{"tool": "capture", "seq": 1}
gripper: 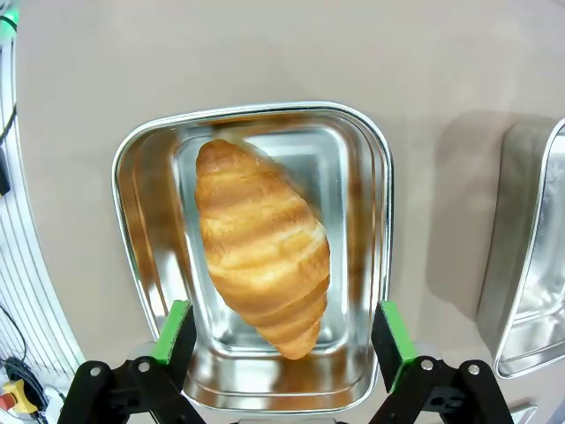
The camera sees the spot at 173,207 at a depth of 186 millimeters.
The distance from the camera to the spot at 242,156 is 159 millimeters.
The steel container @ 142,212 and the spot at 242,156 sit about 59 millimeters from each other.
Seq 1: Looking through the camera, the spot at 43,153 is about 190 millimeters away.
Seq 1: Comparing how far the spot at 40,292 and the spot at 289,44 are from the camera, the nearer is the spot at 289,44.
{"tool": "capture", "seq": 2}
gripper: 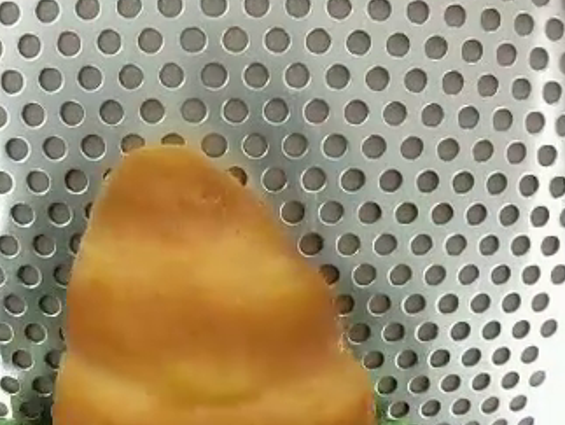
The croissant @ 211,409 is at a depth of 96 millimeters.
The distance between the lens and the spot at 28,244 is 126 millimeters.
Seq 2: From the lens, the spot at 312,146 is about 126 millimeters away.
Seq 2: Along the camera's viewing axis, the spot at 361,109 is 127 millimeters out.
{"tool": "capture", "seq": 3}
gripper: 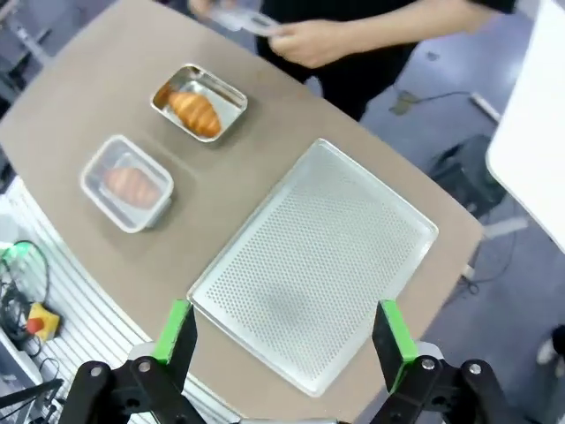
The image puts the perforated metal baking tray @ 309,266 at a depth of 579 millimeters.
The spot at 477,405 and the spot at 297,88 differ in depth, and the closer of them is the spot at 477,405.
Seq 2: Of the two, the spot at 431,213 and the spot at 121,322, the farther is the spot at 431,213.
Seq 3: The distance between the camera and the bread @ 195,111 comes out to 593 millimeters.
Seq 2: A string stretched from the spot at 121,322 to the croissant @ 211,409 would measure 20 millimeters.
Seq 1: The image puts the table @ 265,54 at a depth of 165 millimeters.
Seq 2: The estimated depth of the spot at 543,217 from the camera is 137 millimeters.
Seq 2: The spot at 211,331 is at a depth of 98 millimeters.
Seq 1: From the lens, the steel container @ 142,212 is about 153 millimeters away.
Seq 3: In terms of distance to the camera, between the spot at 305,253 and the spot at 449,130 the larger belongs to the spot at 449,130.
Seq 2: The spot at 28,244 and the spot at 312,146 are 62 millimeters apart.
